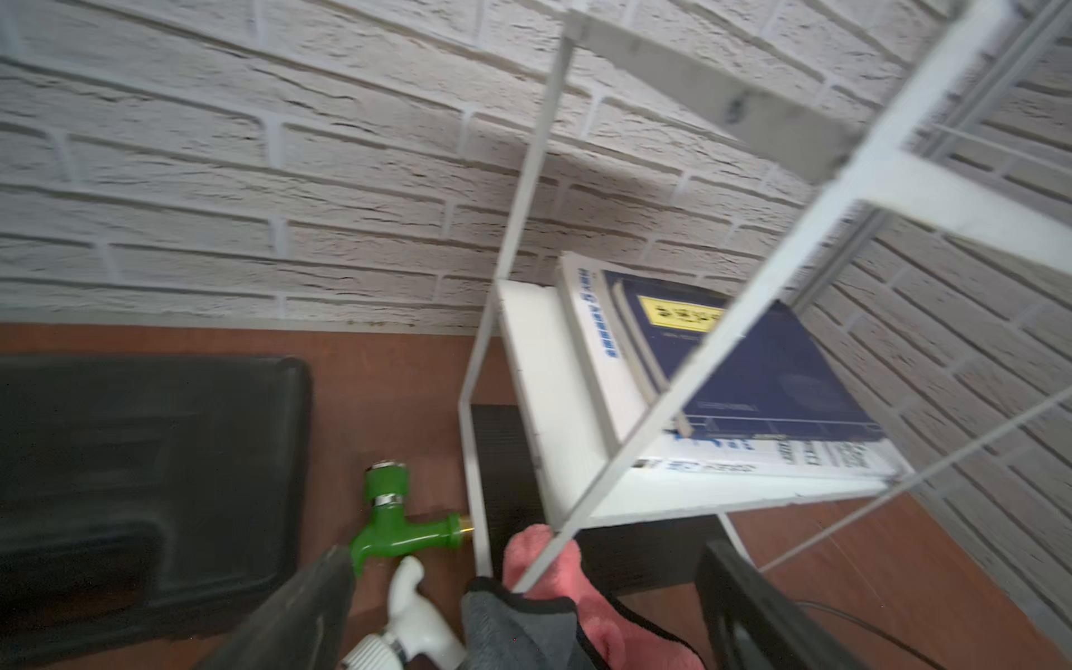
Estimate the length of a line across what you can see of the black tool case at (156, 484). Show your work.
Actual size ≈ 17.8 cm
Endpoints: (156, 354), (156, 638)
Size in pixels = 638 - 354 = 284 px
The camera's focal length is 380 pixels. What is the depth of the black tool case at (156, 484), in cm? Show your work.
Distance = focal length · actual size / size in pixels = 380 · 17.8 / 284 = 23.8 cm
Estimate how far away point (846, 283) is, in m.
0.703
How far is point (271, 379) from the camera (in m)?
0.304
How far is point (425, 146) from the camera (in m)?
0.394
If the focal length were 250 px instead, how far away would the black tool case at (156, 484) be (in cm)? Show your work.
Distance = focal length · actual size / size in pixels = 250 · 17.8 / 284 = 15.7 cm
